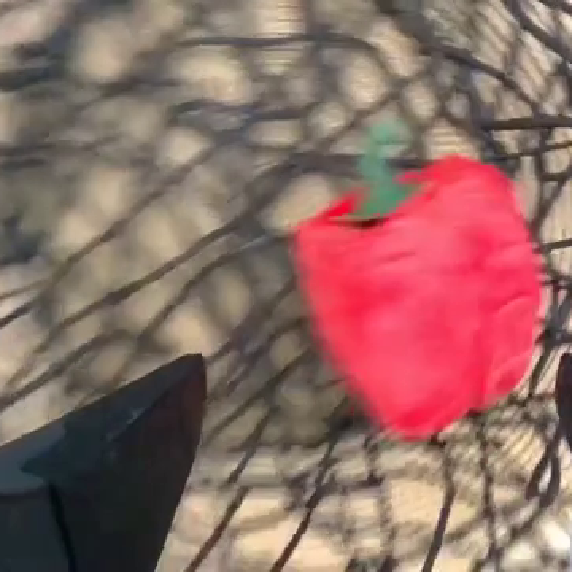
> left or right of the jaws: the red pepper
Tell me briefly.
right
> Distance the end effector must still advance to draw even with the red pepper, in meters? Tell me briefly.
Approximately 0.050 m.
